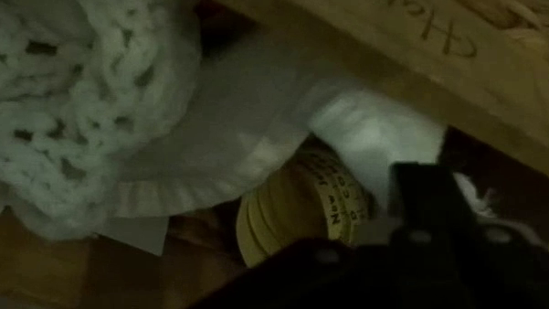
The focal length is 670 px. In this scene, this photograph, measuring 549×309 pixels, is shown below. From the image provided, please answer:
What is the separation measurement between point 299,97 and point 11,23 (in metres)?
0.085

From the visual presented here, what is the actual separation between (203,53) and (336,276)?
132 millimetres

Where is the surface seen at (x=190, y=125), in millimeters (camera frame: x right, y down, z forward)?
(-30, -10, 241)

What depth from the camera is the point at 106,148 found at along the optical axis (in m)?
0.183

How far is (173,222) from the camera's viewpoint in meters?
0.328

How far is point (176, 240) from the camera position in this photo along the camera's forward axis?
1.079 feet

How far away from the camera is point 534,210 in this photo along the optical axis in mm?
243

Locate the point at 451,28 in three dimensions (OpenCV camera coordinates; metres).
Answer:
(0.053, -0.037, 0.195)

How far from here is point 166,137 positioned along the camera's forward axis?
0.799 ft

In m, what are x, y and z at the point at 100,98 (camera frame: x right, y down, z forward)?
(-0.046, -0.015, 0.180)

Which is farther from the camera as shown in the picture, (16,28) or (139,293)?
(139,293)

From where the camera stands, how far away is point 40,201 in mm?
187

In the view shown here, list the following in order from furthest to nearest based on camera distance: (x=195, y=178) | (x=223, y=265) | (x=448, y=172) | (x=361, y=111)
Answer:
(x=223, y=265) → (x=195, y=178) → (x=361, y=111) → (x=448, y=172)

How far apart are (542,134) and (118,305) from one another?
192 mm

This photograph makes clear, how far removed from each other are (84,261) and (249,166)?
92 millimetres

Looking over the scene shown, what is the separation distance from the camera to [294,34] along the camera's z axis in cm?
15.9

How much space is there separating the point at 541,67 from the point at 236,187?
123 mm

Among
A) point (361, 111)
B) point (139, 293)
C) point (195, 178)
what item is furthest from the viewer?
point (139, 293)

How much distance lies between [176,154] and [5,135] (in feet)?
0.237

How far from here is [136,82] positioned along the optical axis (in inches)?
7.00

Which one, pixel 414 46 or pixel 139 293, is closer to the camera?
pixel 414 46

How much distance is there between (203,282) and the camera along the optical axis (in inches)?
12.83
